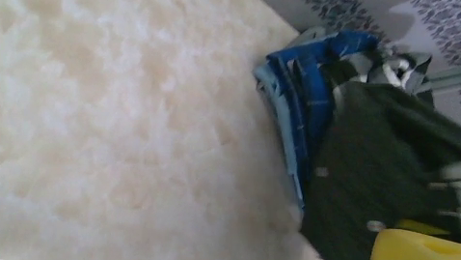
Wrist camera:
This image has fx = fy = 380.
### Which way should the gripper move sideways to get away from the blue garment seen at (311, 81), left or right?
left

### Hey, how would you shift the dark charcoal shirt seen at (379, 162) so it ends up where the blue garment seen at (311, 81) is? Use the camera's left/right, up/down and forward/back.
left by 4 millimeters, up by 81 millimeters, forward by 157 millimeters

